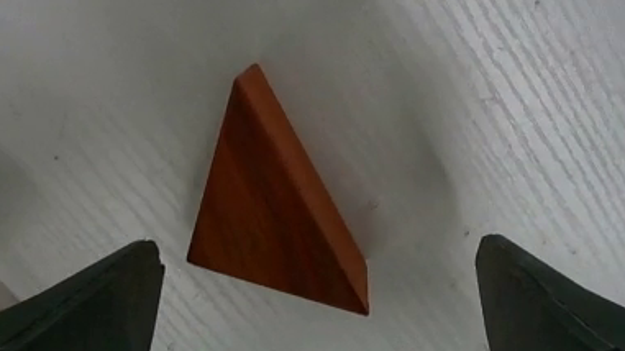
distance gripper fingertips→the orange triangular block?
2 centimetres.
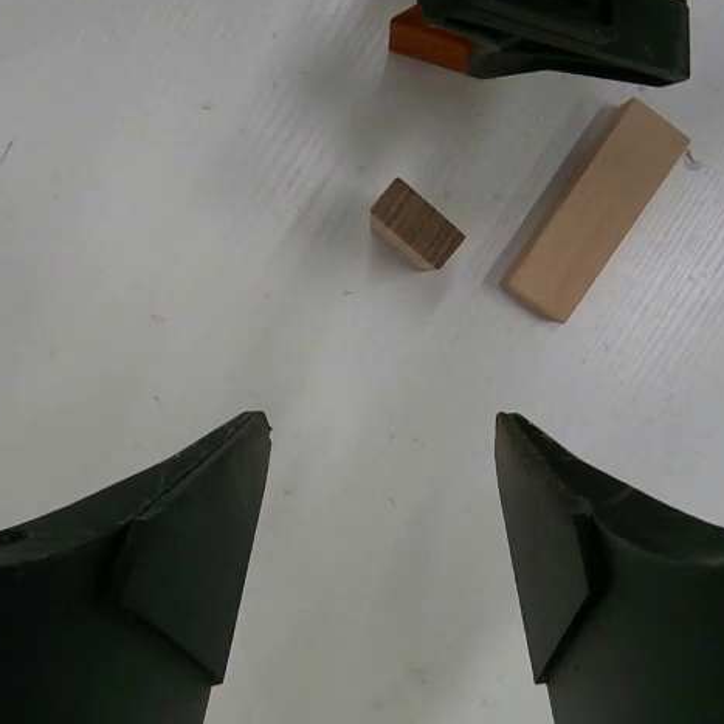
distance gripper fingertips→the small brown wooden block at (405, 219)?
8 centimetres.
